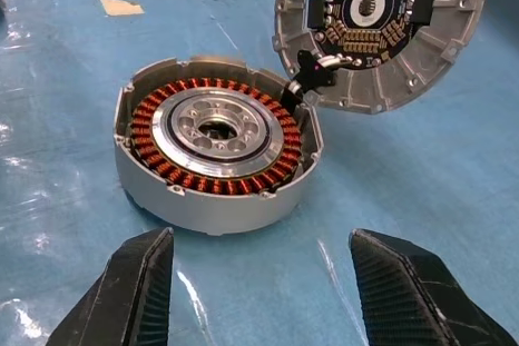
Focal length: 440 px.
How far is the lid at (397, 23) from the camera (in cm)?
19.5
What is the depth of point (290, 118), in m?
0.21
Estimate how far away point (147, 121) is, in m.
0.20
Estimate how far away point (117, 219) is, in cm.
19.6
